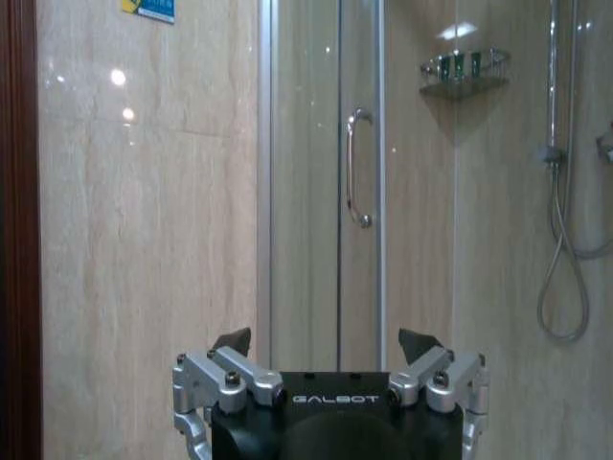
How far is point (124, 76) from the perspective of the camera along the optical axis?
28.99 inches

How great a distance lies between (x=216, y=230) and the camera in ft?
2.725

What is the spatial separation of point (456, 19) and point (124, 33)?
3.791ft

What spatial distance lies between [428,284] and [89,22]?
46.26 inches

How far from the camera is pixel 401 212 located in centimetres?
111.4

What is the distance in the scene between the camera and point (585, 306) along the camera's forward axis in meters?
0.907

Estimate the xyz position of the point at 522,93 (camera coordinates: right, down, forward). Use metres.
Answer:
(0.709, -0.358, 1.023)

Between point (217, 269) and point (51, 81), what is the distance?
480 mm

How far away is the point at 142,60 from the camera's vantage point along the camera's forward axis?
2.461ft

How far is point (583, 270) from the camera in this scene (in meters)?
0.907

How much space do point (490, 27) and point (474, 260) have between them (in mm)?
637

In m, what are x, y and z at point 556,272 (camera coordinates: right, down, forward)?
(0.775, 0.083, 0.967)

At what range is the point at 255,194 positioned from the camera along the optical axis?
87.3cm

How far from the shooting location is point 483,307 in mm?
1166

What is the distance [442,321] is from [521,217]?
0.394 m

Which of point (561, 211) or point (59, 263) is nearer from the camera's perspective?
point (59, 263)

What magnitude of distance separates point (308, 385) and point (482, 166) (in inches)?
48.25

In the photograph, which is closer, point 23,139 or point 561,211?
point 23,139

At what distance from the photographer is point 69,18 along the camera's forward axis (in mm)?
691

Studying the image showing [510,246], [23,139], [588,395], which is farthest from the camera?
[510,246]

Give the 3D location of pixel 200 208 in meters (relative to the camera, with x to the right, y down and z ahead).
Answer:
(-0.282, -0.056, 0.812)

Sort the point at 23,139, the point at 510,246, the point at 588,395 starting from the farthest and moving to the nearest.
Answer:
the point at 510,246 → the point at 588,395 → the point at 23,139

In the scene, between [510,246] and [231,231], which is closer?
[231,231]
